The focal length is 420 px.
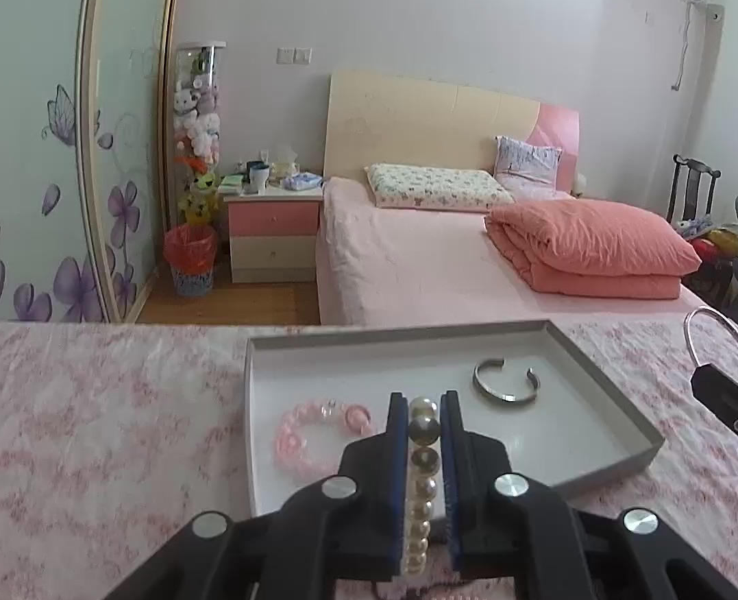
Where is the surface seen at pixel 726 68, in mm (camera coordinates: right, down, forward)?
(2465, -1692, 1823)

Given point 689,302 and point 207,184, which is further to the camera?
point 207,184

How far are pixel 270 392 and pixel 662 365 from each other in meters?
0.460

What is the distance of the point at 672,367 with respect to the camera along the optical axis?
427mm

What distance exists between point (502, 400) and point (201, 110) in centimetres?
194.4

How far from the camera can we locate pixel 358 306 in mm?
1124

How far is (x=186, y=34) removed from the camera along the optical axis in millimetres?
1701

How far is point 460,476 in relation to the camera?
8.1 centimetres

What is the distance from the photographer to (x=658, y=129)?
231.1 cm

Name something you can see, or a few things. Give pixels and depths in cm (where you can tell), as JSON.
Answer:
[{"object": "grey tray", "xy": [604, 398], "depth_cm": 35.4}, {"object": "white pearl bracelet", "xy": [423, 473]}, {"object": "silver cuff", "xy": [506, 382], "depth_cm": 39.3}, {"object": "bangle", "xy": [710, 329]}, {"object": "pink bead bracelet", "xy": [316, 439]}]

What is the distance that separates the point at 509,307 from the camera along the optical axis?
117.0 cm

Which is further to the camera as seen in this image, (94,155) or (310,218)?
(310,218)

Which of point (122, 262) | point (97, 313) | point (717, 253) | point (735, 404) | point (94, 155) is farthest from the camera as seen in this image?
point (717, 253)

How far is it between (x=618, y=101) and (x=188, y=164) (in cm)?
260.3

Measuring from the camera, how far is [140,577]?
0.052 meters

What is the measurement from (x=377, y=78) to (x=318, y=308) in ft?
3.895

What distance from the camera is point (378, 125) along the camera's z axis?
204.6 centimetres

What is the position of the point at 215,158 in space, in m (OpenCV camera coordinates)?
(-0.779, -0.693, 1.921)
